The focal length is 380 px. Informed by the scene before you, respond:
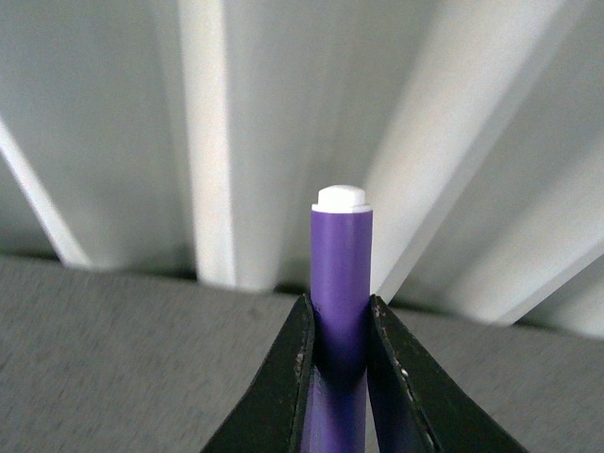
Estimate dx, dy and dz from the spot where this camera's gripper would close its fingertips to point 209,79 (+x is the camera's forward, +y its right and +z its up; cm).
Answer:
(10.2, -5.9, 10.4)

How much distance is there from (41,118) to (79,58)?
0.049 meters

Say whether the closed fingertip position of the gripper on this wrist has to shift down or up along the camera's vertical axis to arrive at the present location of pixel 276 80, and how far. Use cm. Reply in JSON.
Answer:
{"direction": "up", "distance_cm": 11.0}

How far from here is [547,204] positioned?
32.7 cm

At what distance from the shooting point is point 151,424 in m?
0.298

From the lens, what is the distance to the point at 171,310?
364 millimetres

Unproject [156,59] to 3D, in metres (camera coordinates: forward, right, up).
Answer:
(0.253, -0.099, 0.116)

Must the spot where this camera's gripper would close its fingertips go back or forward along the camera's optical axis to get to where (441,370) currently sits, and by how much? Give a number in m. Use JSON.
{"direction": "back", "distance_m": 0.029}

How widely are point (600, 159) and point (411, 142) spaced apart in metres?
0.157

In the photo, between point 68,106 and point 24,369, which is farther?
point 24,369

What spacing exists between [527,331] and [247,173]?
0.356m

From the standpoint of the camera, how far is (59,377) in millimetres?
309

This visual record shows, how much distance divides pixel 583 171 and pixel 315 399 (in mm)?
309

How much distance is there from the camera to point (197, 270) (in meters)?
0.399

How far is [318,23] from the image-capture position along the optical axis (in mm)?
208

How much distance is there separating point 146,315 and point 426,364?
335 mm

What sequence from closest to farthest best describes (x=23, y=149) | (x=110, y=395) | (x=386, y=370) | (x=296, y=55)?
(x=386, y=370)
(x=296, y=55)
(x=23, y=149)
(x=110, y=395)

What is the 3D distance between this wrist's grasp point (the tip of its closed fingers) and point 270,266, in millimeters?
289

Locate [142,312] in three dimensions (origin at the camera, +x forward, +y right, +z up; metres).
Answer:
(0.357, -0.151, -0.077)

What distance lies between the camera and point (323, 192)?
90 millimetres

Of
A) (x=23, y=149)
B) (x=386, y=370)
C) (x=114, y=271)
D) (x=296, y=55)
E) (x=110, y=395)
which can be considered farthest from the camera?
(x=114, y=271)

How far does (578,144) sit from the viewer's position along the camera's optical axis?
0.287 meters

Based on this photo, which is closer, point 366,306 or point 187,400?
point 366,306

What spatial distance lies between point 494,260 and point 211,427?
0.316 meters

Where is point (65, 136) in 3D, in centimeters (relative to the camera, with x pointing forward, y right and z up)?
(27.6, -17.5, 7.1)

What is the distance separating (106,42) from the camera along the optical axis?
247 mm

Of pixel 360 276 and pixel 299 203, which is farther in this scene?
pixel 299 203
